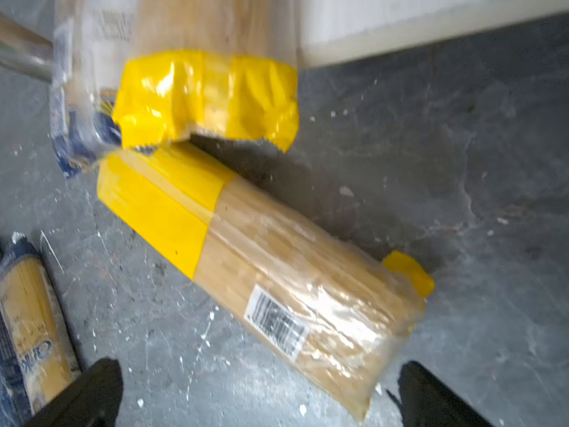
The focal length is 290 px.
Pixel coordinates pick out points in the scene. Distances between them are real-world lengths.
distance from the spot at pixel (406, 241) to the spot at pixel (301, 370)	8.7 centimeters
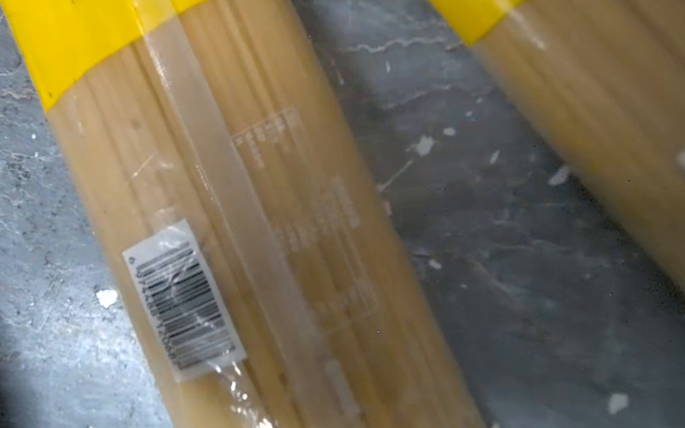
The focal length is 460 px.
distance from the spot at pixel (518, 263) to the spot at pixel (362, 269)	5.2 centimeters
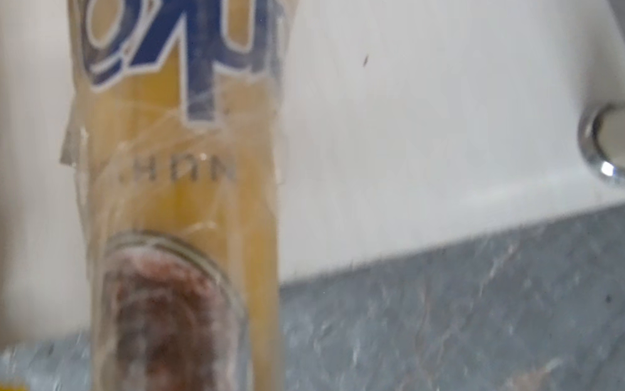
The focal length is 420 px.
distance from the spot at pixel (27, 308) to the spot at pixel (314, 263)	9.6 centimeters
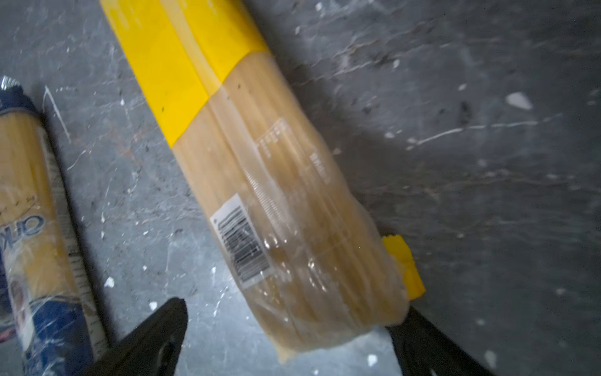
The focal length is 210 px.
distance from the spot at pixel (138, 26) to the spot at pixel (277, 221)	13.5 centimeters
